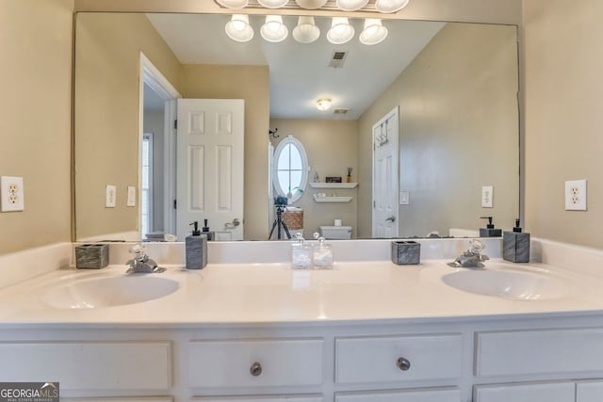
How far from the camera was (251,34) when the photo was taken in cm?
123

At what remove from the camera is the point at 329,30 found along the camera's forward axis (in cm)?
122

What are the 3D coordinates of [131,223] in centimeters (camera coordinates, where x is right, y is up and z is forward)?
(-78, -10, 120)

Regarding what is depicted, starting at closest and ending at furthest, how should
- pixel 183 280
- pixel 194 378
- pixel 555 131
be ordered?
pixel 194 378
pixel 183 280
pixel 555 131

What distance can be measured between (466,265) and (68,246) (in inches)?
64.7

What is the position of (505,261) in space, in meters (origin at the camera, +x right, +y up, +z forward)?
(0.91, -0.27, 1.17)

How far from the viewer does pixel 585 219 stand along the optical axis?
98cm

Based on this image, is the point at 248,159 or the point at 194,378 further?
the point at 248,159

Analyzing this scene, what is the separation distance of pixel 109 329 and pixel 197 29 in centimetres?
125

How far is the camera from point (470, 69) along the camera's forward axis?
129 cm

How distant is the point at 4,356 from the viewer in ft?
1.99

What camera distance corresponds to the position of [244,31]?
122 cm

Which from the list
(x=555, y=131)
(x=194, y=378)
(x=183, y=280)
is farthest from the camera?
(x=555, y=131)

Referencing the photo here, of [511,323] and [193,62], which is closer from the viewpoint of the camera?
[511,323]

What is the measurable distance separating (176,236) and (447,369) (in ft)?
3.64

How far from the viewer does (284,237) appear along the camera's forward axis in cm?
123

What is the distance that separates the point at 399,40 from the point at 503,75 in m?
0.53

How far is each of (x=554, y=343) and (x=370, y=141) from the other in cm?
98

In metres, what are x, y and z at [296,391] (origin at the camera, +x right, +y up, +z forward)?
(-0.01, -0.47, 0.64)

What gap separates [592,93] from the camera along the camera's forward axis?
0.95 metres

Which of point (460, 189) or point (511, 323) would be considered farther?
point (460, 189)

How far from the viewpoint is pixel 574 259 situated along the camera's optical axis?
0.99 metres

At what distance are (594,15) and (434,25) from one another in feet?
1.78
